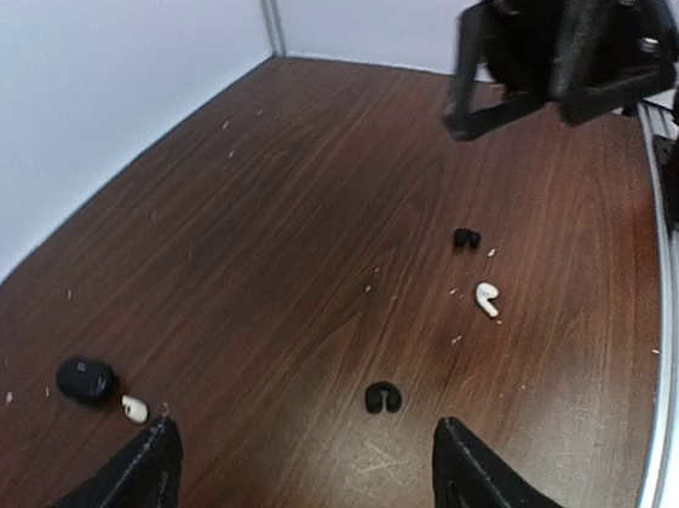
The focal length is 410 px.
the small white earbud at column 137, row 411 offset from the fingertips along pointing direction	14.2 centimeters.
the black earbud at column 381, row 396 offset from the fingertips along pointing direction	14.4 centimeters.
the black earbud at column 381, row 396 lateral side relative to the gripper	Right.
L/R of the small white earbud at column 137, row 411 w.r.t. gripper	Left.
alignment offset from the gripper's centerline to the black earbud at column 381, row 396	5.6 centimeters right, 14.2 centimeters down.
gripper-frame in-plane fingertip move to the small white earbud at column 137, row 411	13.8 centimeters left, 17.1 centimeters down.
